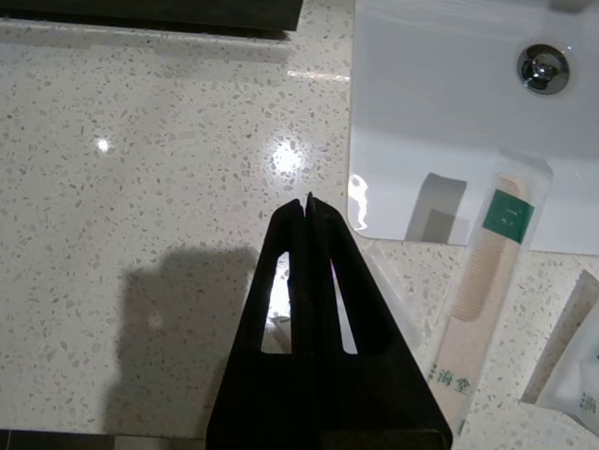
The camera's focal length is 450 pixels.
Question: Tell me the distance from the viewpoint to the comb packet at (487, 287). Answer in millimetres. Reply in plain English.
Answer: The z-distance from the camera to the comb packet at (487, 287) is 292 mm.

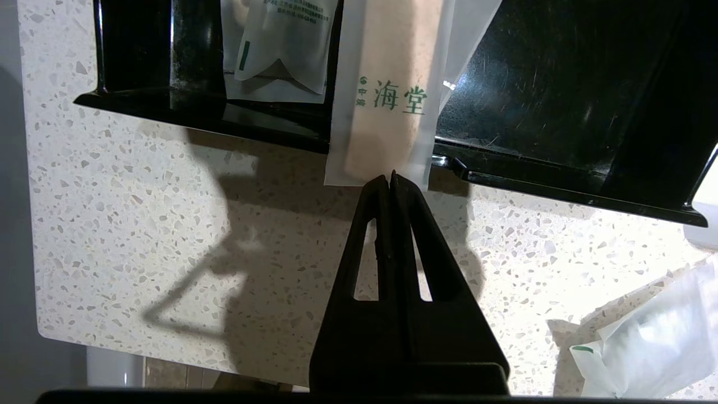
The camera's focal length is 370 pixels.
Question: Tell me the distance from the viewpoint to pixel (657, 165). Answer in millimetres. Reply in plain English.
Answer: The z-distance from the camera to pixel (657, 165) is 136 mm.

